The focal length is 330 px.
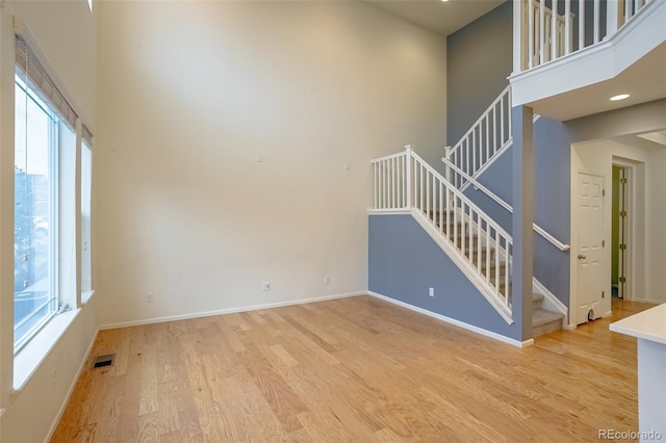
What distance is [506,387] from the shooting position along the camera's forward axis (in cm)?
251

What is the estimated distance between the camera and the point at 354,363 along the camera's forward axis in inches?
116

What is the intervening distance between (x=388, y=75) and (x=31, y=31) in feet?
17.0

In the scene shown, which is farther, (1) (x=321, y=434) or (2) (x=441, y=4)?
(2) (x=441, y=4)

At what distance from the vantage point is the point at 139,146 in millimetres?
4016

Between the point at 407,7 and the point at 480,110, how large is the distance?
2250 mm

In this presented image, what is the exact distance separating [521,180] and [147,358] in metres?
4.08

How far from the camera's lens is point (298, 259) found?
4988 mm

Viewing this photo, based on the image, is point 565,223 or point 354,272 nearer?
point 565,223

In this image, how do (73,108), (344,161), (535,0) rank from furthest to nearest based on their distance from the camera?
(344,161) → (535,0) → (73,108)

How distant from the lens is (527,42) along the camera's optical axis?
3408mm

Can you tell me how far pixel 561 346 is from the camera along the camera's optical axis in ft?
10.9

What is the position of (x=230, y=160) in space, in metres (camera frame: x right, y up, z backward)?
(-1.42, 0.84, -4.50)

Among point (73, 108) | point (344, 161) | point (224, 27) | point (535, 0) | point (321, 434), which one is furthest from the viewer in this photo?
point (344, 161)

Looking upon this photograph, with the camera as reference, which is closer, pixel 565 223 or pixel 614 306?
pixel 565 223

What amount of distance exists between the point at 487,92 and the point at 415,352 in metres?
5.01

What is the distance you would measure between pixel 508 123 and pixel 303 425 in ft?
16.7

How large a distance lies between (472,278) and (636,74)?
231 centimetres

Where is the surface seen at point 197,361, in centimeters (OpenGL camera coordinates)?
(-126, -130, -302)

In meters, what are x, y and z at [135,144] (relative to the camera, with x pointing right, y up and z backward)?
(-2.42, 0.95, -4.00)

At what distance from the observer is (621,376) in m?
2.66

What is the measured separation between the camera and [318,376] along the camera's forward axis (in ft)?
8.89

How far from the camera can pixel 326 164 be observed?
5.23m
